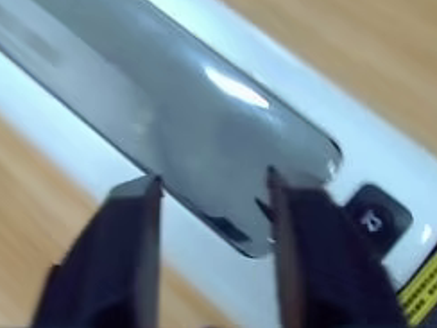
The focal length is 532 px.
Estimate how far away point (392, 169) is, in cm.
18.0
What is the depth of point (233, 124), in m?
0.182
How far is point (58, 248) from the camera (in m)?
0.427
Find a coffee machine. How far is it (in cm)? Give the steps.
Location: (161, 109)
Endpoints: (176, 270), (319, 72)
Size in pixels = √((319 - 176)² + (270 - 72)²) = 244 px
Actual size ≈ 9.3 cm
Distance = focal length × actual size / size in pixels = 532 × 9.3 / 244 = 20.3 cm
